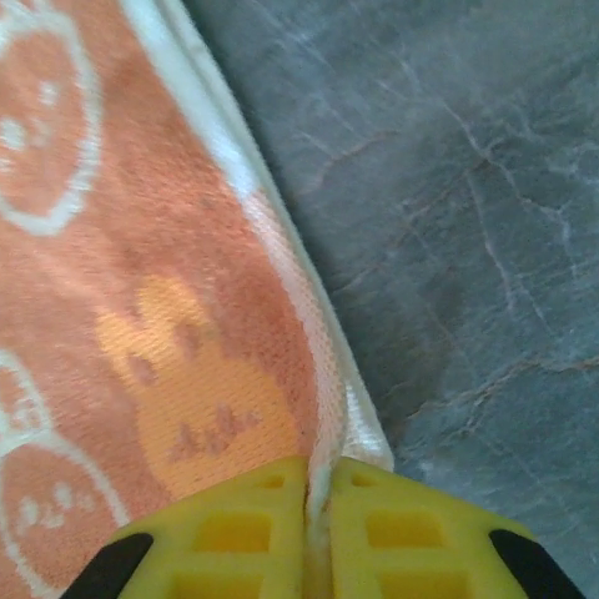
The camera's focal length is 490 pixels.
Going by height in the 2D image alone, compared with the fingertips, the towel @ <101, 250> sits higher.
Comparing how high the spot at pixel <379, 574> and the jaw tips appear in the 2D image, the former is lower.
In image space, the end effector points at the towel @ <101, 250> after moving up.
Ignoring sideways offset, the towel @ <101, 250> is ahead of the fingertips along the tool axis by 3 centimeters.
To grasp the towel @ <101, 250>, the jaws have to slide left.
